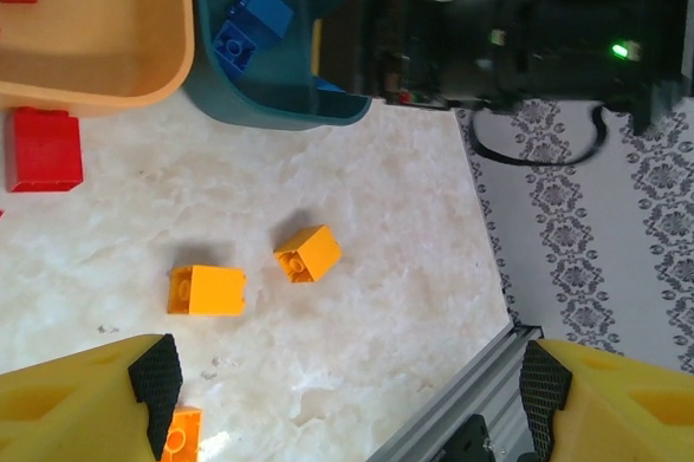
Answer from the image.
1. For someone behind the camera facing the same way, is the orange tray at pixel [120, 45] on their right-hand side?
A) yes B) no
B
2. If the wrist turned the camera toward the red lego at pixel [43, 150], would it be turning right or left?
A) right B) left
B
